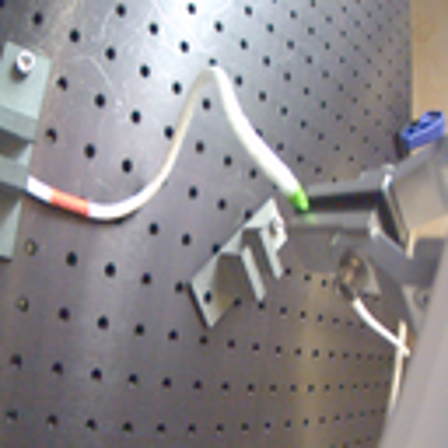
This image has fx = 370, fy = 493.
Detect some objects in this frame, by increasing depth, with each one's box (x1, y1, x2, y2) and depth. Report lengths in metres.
- gray metal bracket: [0, 42, 52, 259]; 0.175 m
- gray metal bracket: [192, 200, 287, 326]; 0.244 m
- blue plastic clip: [399, 112, 444, 150]; 0.414 m

